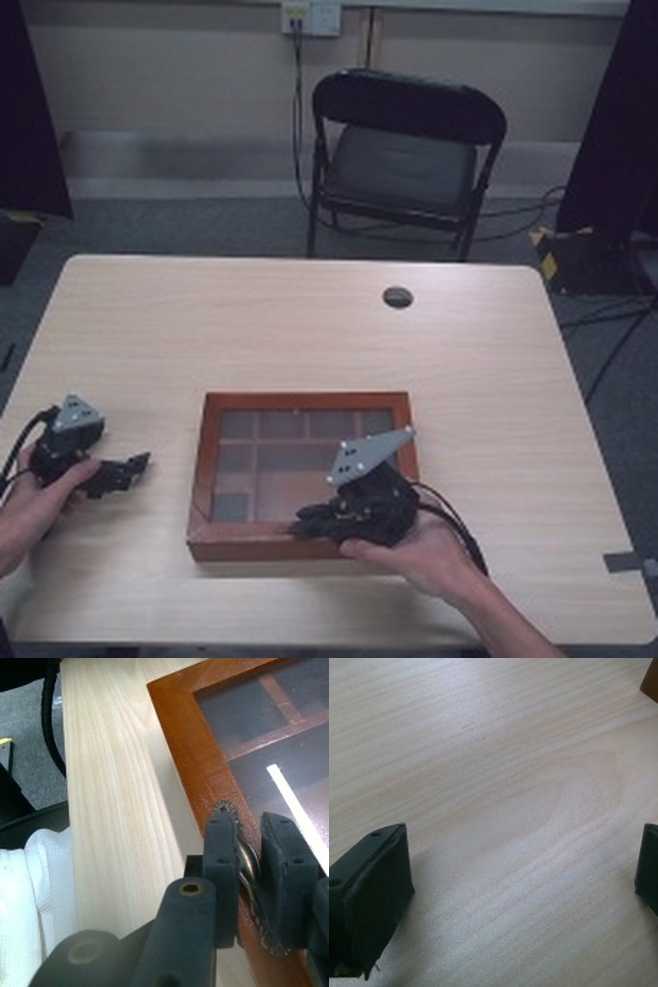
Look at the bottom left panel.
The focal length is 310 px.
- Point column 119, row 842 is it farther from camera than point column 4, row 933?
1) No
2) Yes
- 1
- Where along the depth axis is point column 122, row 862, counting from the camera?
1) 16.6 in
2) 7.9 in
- 2
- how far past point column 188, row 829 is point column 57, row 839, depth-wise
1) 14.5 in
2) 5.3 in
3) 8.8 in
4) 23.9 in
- 2
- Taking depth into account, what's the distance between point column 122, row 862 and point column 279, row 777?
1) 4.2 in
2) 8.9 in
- 1
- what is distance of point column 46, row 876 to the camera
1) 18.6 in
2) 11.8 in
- 2
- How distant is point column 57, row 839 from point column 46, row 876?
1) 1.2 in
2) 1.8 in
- 2
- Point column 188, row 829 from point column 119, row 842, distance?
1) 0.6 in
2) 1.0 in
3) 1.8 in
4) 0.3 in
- 3
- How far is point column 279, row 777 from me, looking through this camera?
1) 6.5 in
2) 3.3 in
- 1
